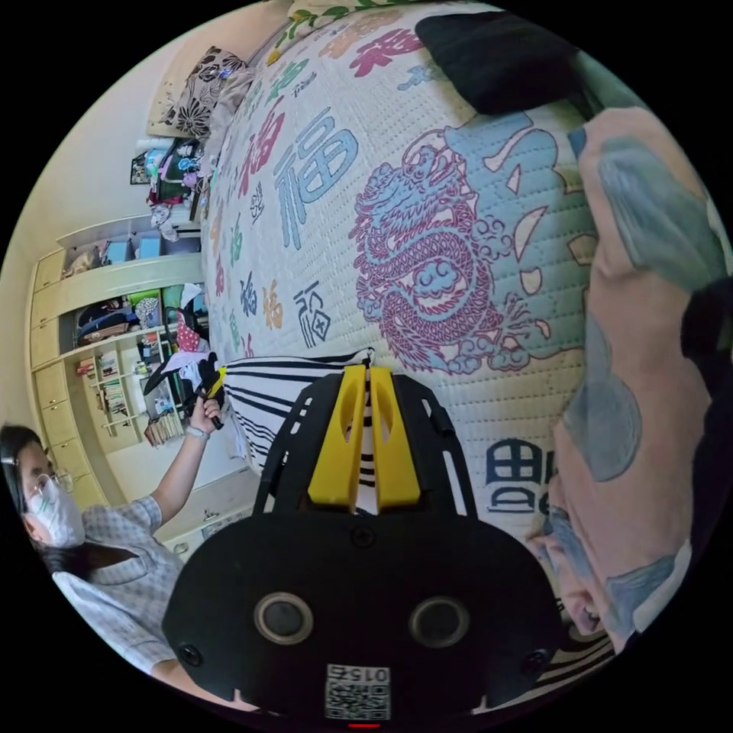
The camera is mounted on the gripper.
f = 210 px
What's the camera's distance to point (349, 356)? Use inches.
6.7 inches
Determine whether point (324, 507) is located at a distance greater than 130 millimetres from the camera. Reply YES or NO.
NO
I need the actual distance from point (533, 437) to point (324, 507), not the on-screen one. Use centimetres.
11.2 centimetres
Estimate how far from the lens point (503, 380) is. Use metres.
0.100 metres
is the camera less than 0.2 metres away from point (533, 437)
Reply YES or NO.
YES
